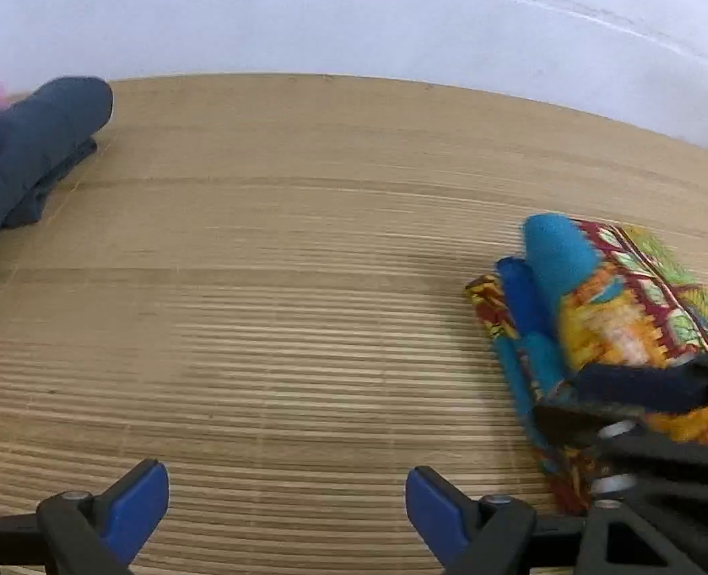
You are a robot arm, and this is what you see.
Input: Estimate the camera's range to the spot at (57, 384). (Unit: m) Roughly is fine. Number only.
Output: 0.28
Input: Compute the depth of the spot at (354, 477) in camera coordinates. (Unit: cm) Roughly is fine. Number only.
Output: 26
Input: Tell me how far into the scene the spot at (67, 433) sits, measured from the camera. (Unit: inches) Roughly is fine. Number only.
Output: 10
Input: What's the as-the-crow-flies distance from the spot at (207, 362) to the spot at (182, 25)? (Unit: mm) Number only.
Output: 550
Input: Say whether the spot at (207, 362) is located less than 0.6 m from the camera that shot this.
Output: yes
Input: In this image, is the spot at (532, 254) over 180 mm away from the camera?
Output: yes
